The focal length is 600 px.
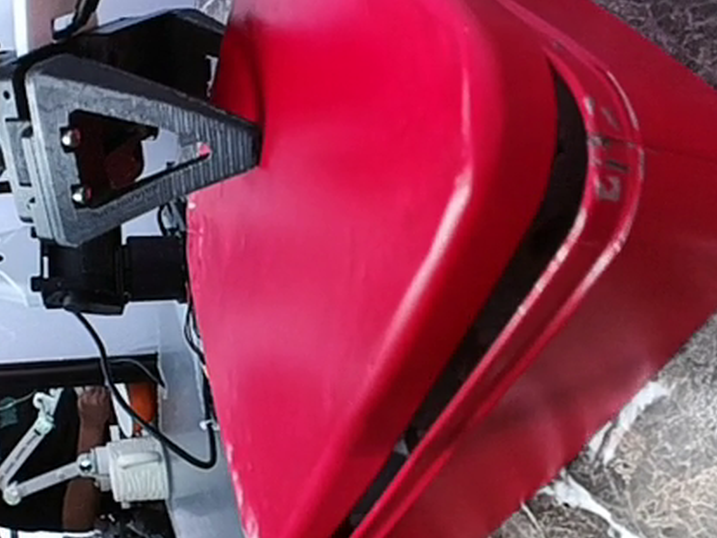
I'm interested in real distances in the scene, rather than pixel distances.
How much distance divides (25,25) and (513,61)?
0.665 feet

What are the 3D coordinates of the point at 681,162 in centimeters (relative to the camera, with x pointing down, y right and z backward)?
(-1.7, 4.9, -8.1)

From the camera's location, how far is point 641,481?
0.429ft

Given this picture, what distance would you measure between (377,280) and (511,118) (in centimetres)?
3.8

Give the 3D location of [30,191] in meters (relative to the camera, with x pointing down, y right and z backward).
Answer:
(-0.029, -0.122, -0.198)

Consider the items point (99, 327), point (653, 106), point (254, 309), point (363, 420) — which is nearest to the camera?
point (653, 106)

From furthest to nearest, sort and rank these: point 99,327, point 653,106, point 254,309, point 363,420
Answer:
point 99,327 > point 254,309 > point 363,420 > point 653,106

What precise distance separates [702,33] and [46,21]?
0.224 metres

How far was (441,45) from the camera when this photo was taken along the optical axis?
0.086 meters

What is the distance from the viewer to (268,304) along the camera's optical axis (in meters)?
0.164

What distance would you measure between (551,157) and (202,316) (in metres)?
0.204

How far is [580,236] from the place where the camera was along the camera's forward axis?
0.081 m

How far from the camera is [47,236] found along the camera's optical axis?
7.74 inches

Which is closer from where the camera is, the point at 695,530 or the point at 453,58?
the point at 453,58

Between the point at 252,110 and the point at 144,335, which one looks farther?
the point at 144,335

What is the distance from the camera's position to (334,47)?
12.5cm

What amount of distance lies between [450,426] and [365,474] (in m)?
0.028

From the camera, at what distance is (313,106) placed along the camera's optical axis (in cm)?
13.6

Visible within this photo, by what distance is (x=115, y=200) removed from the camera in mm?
192

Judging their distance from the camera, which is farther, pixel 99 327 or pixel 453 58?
pixel 99 327

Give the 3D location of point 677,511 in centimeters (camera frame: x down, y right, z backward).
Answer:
(5.8, 7.6, -12.0)

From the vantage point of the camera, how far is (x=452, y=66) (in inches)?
3.27

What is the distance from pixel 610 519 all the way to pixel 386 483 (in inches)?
2.54
